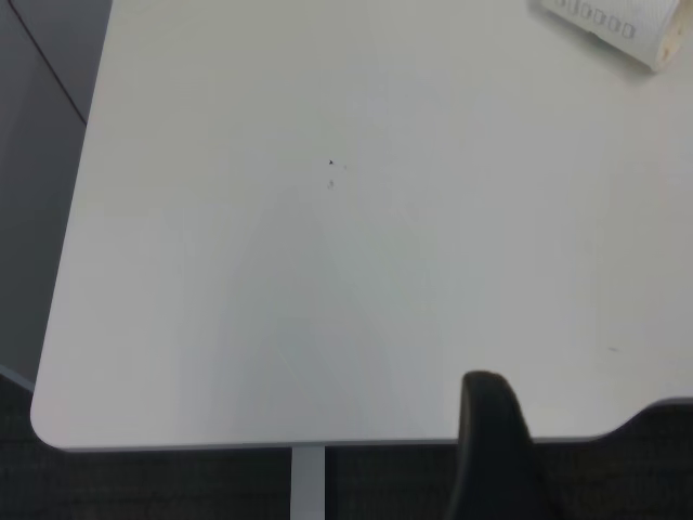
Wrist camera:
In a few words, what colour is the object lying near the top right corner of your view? Mostly white
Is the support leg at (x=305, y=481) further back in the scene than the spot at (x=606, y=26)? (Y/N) Y
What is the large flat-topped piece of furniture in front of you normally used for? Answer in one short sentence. It is a table, used for putting things on or working at.
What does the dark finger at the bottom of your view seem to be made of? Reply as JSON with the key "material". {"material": "plastic or rubber"}
